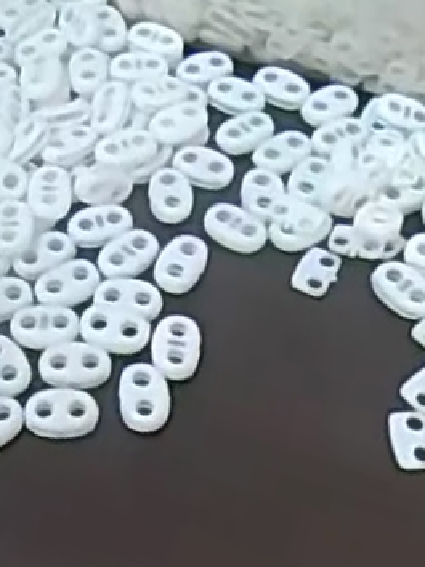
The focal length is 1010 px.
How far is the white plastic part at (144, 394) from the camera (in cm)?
31.4
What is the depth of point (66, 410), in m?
0.308
